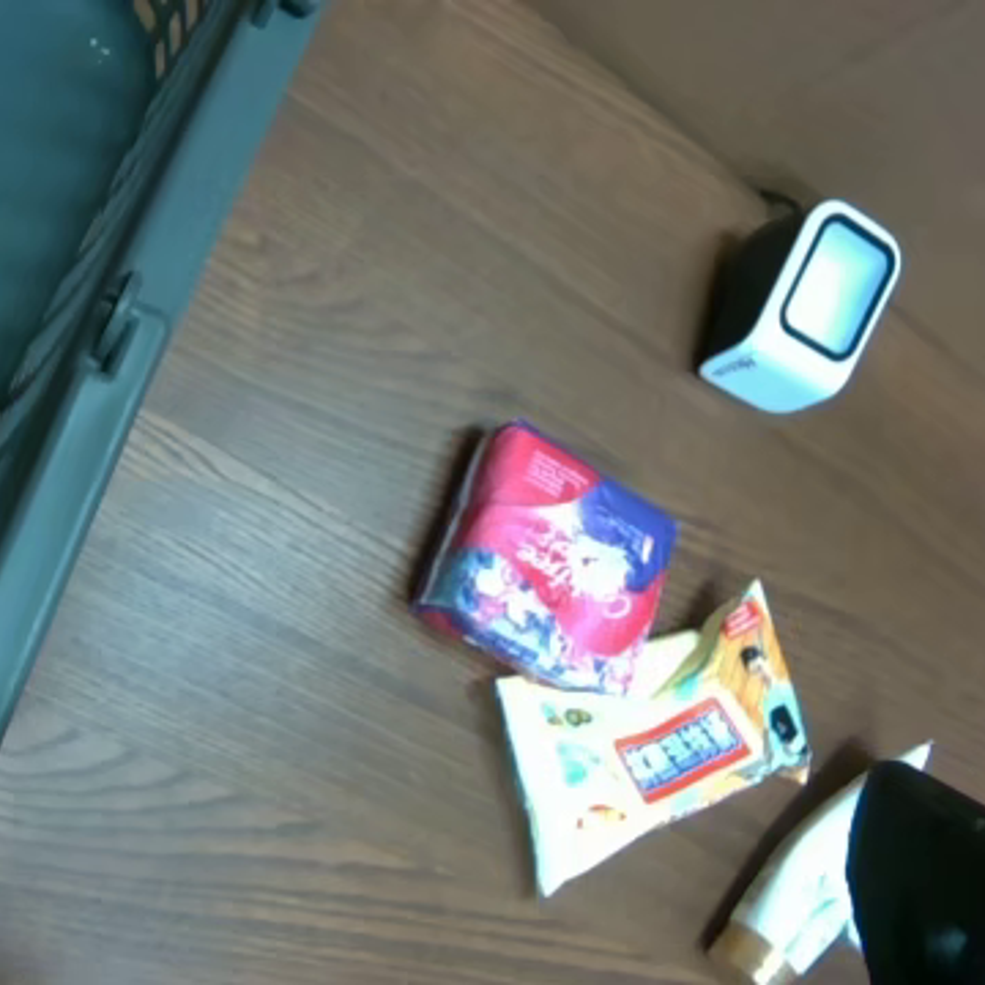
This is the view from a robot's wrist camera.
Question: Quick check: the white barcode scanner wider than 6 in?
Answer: no

